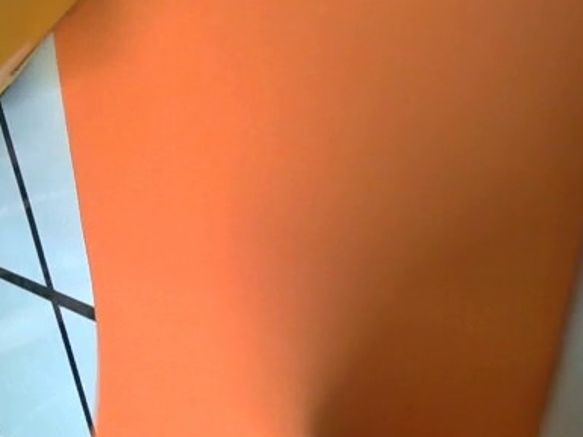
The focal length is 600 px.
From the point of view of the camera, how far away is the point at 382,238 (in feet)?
0.234

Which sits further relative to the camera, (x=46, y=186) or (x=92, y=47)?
(x=46, y=186)

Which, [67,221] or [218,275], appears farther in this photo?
[67,221]

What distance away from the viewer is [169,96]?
9.2 centimetres

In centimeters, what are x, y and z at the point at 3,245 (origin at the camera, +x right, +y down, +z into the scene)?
(-7.8, 0.8, 16.1)

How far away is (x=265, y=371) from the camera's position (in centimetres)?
9.6

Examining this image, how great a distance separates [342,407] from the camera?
0.085 m

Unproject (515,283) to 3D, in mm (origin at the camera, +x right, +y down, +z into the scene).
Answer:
(23, 7, 61)

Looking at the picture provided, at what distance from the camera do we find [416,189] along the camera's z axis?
0.066 meters

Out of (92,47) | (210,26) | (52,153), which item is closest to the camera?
(210,26)

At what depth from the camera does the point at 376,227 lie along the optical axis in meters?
0.072

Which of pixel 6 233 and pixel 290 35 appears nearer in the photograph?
pixel 290 35

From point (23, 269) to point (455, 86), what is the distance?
13.3cm

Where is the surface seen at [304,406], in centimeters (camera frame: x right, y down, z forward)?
(0.2, 2.9, 9.1)

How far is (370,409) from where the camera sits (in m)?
0.081

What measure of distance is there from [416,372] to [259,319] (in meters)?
0.029

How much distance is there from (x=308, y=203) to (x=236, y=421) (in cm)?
4.9

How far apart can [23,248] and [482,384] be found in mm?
125

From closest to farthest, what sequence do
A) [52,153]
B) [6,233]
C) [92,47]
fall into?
[92,47] → [52,153] → [6,233]

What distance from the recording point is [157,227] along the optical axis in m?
0.105

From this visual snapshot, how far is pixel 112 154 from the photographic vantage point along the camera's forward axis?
108 millimetres

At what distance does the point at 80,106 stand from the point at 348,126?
0.061 metres

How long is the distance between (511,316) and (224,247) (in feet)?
0.153
